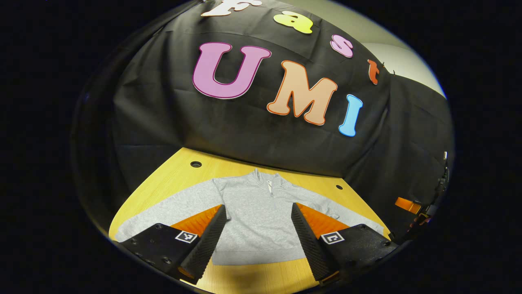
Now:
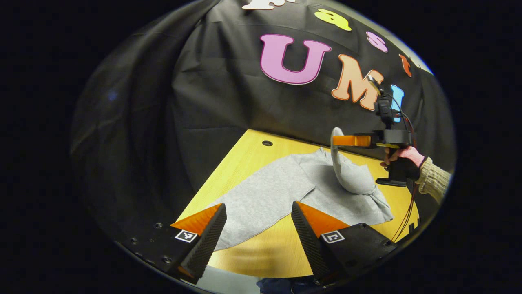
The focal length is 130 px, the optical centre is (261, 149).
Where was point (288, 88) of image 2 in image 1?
[220, 103]
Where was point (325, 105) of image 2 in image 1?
[261, 121]
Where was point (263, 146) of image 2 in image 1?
[190, 167]
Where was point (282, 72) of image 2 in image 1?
[212, 85]
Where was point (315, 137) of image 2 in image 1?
[252, 157]
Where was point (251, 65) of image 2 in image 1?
[184, 78]
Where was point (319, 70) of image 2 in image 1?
[252, 80]
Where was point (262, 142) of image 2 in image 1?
[191, 163]
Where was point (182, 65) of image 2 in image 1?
[125, 79]
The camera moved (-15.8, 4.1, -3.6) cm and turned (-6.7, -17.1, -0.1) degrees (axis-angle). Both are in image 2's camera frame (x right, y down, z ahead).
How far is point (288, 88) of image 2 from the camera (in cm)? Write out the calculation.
Same point in image 1: (220, 103)
Lens distortion: too large to triangulate
Estimated depth ~ 54.0 cm
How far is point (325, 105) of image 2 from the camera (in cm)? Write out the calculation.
Same point in image 1: (261, 121)
Lens distortion: too large to triangulate
Estimated depth ~ 55.4 cm
